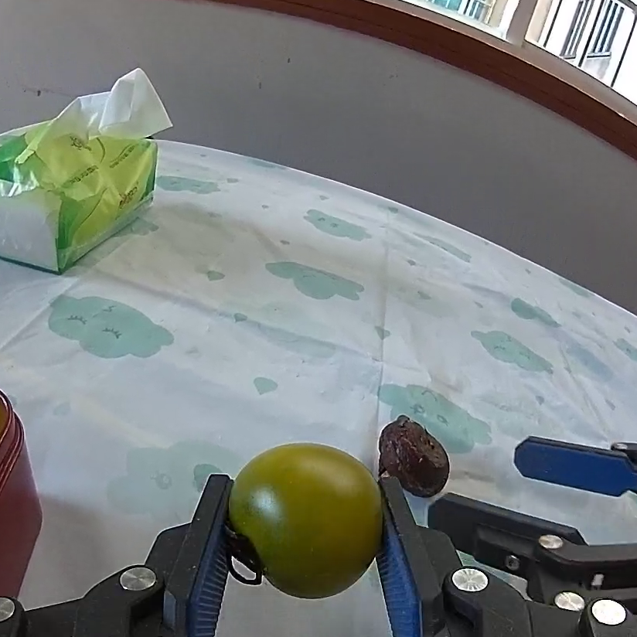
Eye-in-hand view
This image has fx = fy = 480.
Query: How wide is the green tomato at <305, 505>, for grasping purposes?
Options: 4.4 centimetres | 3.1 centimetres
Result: 3.1 centimetres
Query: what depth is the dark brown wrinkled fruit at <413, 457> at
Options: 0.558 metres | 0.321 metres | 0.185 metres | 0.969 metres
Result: 0.185 metres
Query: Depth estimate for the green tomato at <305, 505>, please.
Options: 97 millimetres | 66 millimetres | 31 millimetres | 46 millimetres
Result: 97 millimetres
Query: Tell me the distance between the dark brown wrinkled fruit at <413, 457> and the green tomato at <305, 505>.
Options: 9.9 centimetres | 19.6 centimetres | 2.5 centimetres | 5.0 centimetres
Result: 9.9 centimetres
